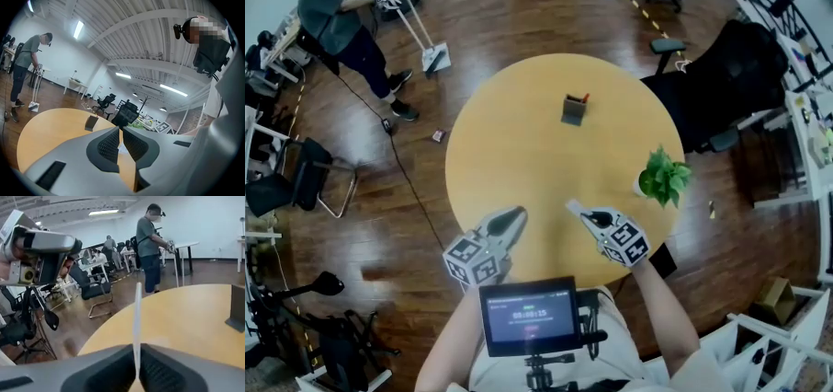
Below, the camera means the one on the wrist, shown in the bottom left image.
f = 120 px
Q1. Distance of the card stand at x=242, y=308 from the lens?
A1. 0.28 metres

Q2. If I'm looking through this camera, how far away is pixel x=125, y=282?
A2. 3.56 metres

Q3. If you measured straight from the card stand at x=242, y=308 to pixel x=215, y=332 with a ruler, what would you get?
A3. 0.13 metres

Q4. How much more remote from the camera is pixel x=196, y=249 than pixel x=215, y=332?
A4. 2.93 metres

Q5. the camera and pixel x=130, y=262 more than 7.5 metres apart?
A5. no

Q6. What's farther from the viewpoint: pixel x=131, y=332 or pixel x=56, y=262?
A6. pixel x=131, y=332

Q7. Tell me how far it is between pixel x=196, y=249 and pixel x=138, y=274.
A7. 2.12 metres

